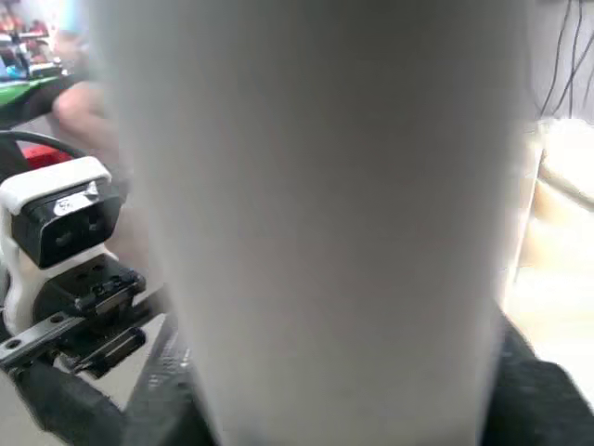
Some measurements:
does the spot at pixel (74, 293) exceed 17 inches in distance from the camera No
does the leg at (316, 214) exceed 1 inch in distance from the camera Yes
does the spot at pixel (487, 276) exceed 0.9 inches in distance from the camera Yes
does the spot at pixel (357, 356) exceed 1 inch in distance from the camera Yes
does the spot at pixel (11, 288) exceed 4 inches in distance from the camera Yes
